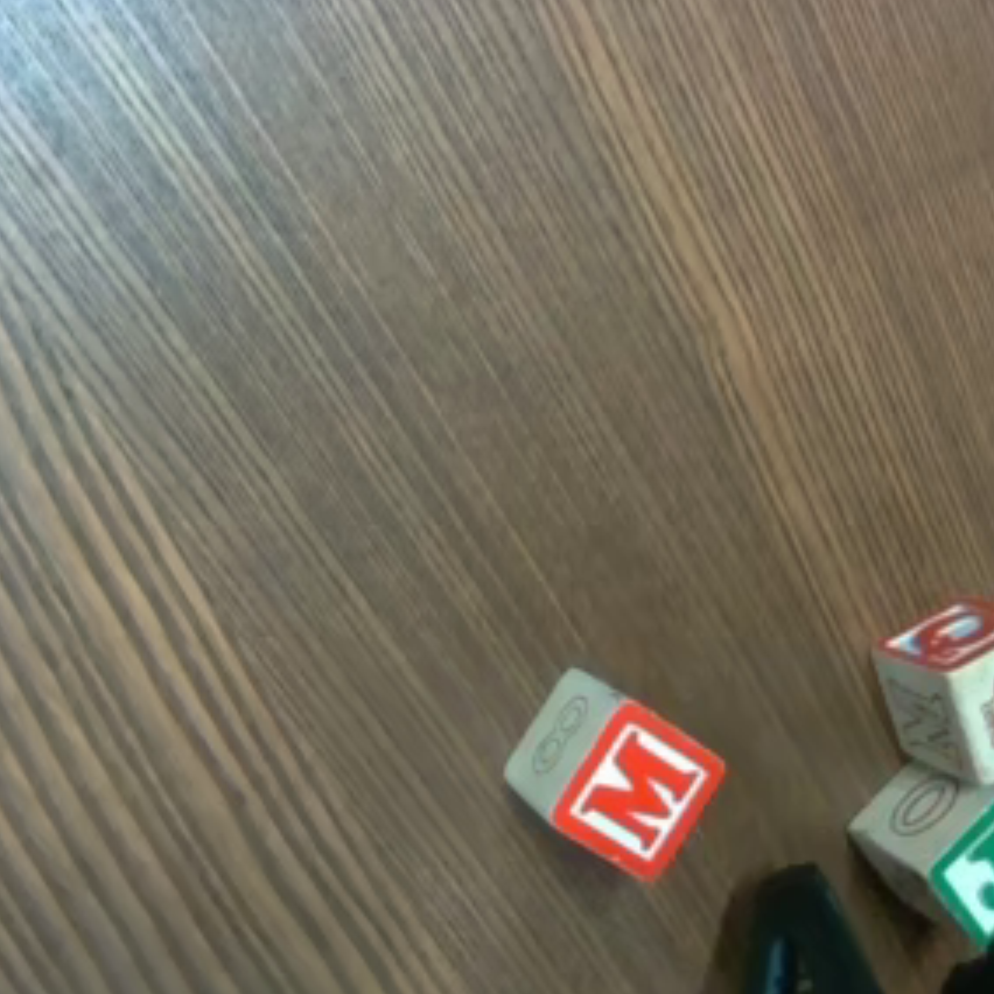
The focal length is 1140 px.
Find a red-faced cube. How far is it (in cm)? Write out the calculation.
Pixel: (614, 775)
Edge pixels: (534, 726), (691, 825)
Apparent size = sqrt((691 - 534)^2 + (825 - 726)^2) = 186 px
Physical size: about 3.9 cm
Distance = focal length * physical size / apparent size = 1140 * 3.9 / 186 = 23.9 cm
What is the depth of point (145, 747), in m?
0.239
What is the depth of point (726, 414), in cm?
26.0
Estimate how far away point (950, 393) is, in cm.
27.3
